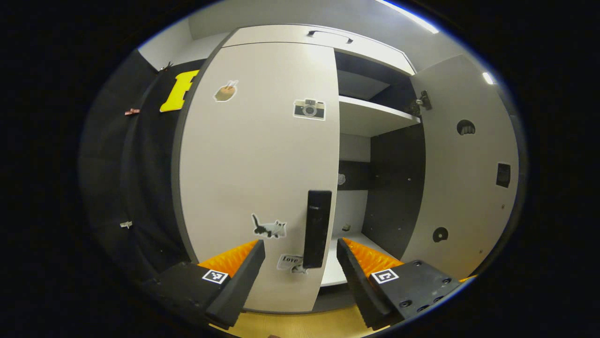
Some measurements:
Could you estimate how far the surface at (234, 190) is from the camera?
Its depth is about 203 mm.
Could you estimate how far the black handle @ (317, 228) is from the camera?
Its depth is about 183 mm.
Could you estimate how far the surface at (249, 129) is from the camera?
Its depth is about 202 mm.
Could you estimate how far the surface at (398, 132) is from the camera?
Its depth is about 359 mm.
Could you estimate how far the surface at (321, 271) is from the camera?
Its depth is about 226 mm.
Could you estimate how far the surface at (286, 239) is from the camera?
Its depth is about 215 mm.
